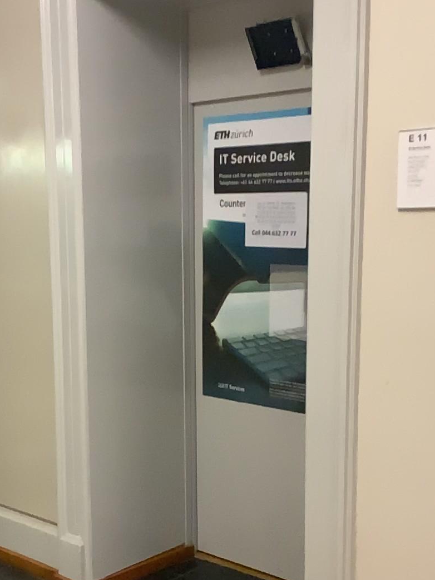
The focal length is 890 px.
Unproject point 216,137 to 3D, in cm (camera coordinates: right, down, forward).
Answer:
(-1, -63, 370)

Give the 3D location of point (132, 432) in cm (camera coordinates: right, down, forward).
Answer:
(-35, 60, 365)

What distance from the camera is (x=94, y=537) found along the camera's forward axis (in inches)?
137

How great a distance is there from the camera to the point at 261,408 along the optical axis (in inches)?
144

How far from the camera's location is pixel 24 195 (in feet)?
11.6

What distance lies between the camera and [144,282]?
3.65 meters

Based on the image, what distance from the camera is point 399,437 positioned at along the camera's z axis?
2576 millimetres

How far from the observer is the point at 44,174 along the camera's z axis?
342 cm

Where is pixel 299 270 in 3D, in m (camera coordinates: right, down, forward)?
(0.32, -0.07, 3.49)

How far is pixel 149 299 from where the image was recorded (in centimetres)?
367

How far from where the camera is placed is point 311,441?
272 centimetres

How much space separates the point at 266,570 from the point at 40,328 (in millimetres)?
1392

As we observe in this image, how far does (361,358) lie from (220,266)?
4.17ft

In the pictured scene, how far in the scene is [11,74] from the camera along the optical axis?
351 centimetres
